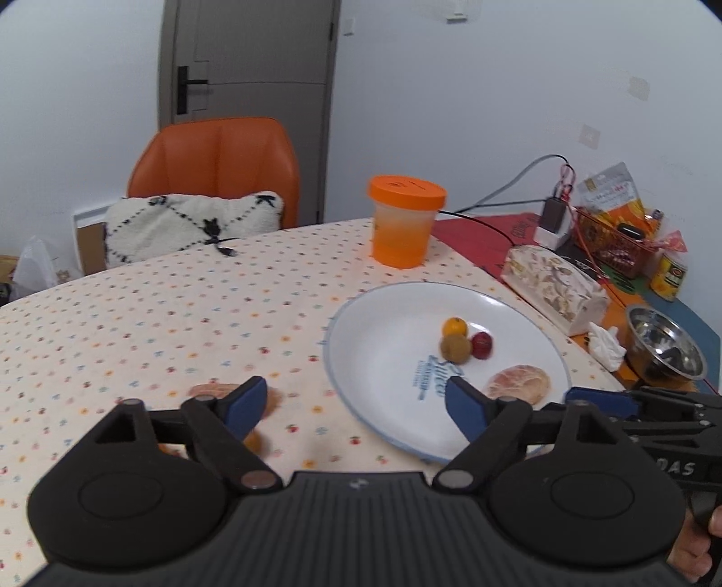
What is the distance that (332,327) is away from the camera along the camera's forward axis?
0.269 metres

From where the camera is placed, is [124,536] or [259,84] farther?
[259,84]

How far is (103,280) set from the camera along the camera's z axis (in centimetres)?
36.0

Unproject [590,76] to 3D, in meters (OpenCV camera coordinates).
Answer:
(0.586, -0.565, 0.546)

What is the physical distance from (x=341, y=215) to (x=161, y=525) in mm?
1800

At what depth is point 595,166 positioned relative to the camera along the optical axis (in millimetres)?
638

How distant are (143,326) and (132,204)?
1.838 ft

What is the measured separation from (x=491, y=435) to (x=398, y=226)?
362 mm

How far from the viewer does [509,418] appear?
0.278 feet

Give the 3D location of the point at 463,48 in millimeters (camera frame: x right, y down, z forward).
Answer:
(349, -834, 833)

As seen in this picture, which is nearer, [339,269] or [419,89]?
[339,269]

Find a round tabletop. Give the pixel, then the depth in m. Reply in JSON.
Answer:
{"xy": [136, 315], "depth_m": 0.311}

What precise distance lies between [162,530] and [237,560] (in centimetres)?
1.5

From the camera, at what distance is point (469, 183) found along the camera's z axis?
3.342ft

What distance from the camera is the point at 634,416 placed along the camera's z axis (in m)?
0.150

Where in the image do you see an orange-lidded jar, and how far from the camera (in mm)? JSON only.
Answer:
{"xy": [404, 222], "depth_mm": 410}

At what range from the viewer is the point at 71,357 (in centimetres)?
24.3

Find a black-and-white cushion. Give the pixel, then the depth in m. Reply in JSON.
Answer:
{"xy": [189, 225], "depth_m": 0.712}

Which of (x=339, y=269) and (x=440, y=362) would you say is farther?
(x=339, y=269)

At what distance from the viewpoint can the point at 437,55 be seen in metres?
0.935

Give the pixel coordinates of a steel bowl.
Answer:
(664,351)

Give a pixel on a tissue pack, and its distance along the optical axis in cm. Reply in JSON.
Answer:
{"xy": [555, 288], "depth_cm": 35.7}

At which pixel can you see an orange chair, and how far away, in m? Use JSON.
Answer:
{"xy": [216, 167], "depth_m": 0.809}
